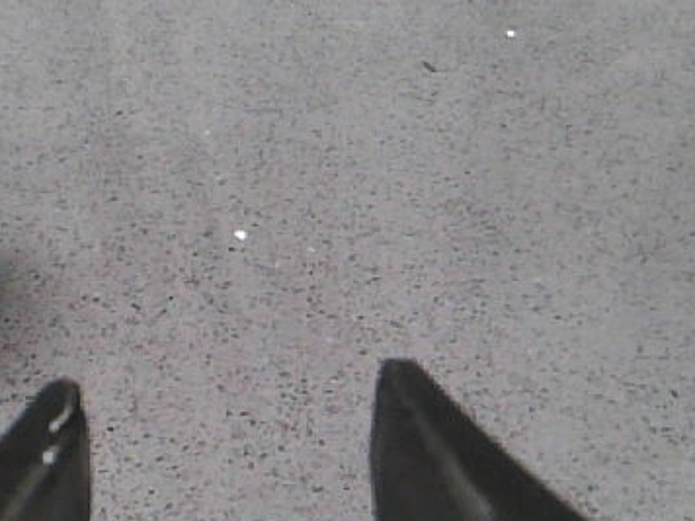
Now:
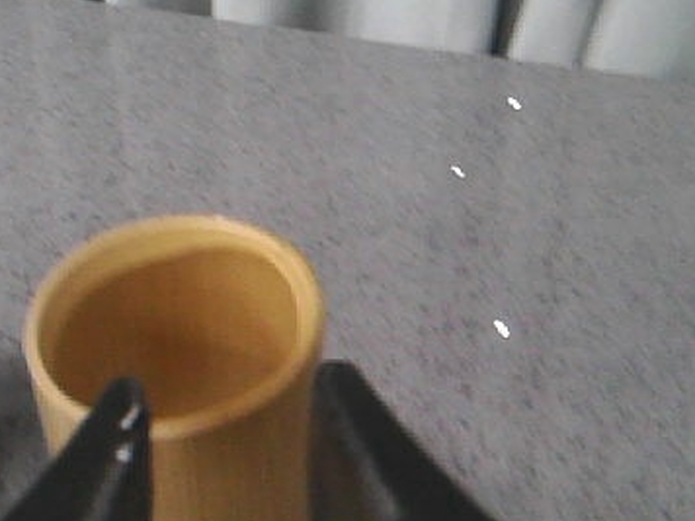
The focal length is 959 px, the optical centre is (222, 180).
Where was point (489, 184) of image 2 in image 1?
[67, 31]
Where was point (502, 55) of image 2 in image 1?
out of view
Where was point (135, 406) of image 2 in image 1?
on the gripper
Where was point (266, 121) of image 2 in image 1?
out of view
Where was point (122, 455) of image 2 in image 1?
on the gripper
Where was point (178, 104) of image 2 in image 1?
out of view
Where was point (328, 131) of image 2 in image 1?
out of view
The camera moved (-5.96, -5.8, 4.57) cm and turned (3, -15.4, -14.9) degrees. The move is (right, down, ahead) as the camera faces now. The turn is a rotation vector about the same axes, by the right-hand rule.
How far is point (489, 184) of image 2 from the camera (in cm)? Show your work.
Same point in image 1: (67, 31)
Lens distortion: small
Without the rotation = (67, 31) rotated by (-3, 15.4, 14.9) degrees = (361, 81)
Shift in x = 361 - 489 = -128 px
Pixels from centre = 361 - 222 = 139 px
Depth = (focal length · move right - pixels from centre · move ahead) / shift = (959 · (-5.96) - 139 · 4.57) / (-128) = (-5715.64 - 635.23) / (-128) = -6350.87 / (-128) = 49.6 cm
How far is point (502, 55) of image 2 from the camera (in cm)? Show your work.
Same point in image 1: out of view, so can't triangulate
Depth ≈ 61.2 cm
